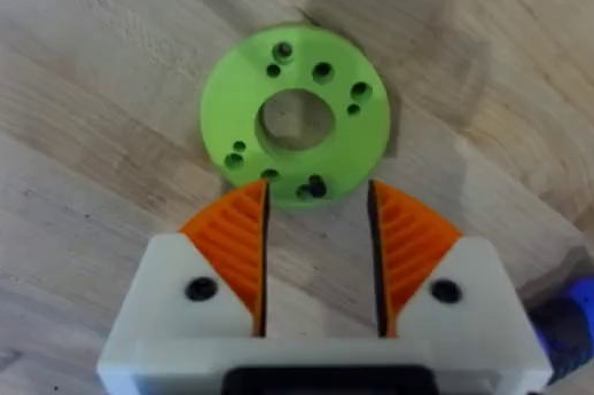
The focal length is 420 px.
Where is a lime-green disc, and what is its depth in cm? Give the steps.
Pixel: (291, 57)
Opposite edges: (213, 72), (379, 157)
Size in the image = √((379 - 213)² + (157 - 72)²) = 186 px
Actual size ≈ 8.6 cm
Distance = focal length · actual size / size in the image = 420 · 8.6 / 186 = 19.4 cm
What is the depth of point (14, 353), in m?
0.287
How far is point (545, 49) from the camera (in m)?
0.201
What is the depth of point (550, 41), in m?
0.200
